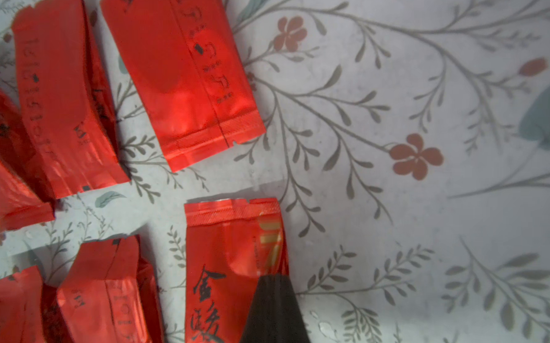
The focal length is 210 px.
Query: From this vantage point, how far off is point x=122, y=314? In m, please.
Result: Roughly 0.112 meters.
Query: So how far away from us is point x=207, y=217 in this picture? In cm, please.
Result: Roughly 10.7 centimeters.
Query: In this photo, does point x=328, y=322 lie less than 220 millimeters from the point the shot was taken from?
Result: Yes.
